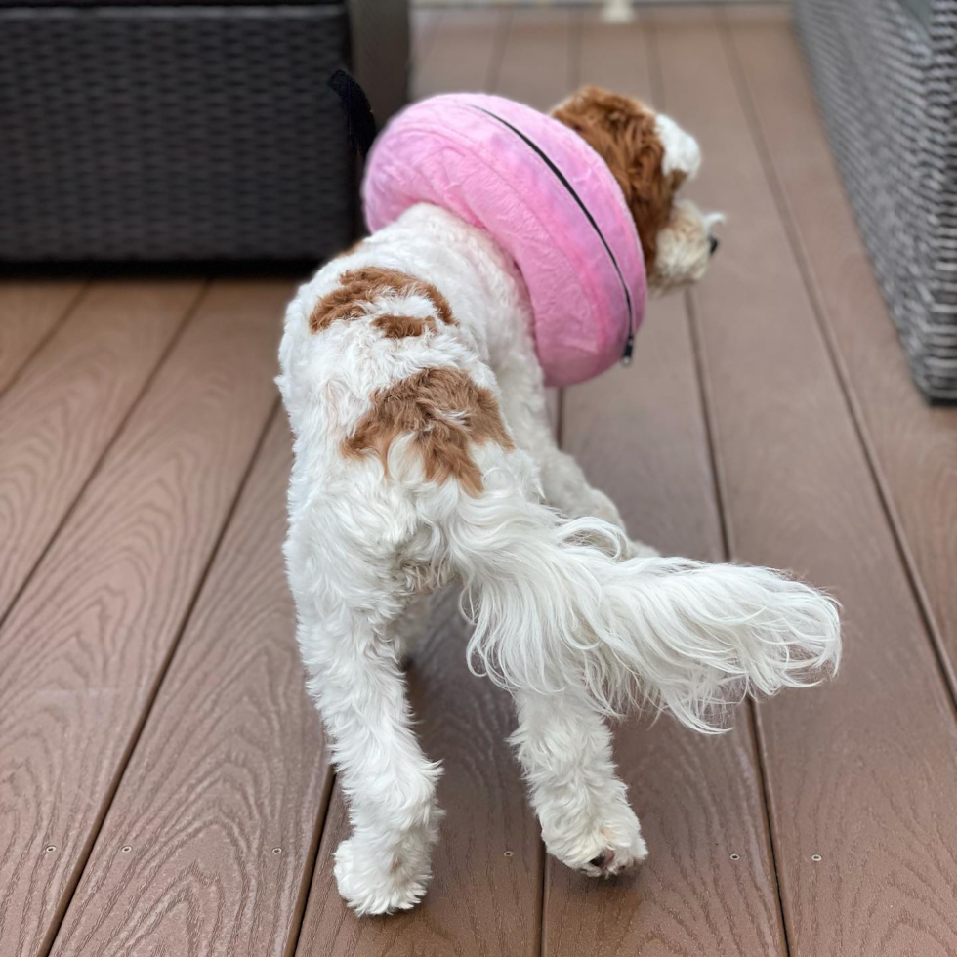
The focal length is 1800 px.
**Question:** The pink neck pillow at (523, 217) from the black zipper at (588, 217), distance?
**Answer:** That's roughly 5 cm.

